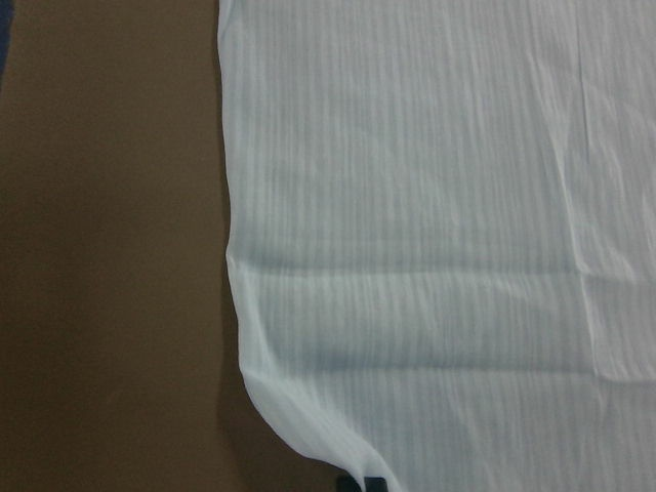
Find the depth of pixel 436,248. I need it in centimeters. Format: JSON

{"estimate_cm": 20.5}

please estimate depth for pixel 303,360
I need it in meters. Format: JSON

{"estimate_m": 0.190}

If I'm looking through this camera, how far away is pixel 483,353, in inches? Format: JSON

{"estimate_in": 7.7}

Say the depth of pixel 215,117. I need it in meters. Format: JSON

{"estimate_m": 0.213}

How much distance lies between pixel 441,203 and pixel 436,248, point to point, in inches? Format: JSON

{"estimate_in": 0.8}

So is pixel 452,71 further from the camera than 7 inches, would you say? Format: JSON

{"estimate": true}

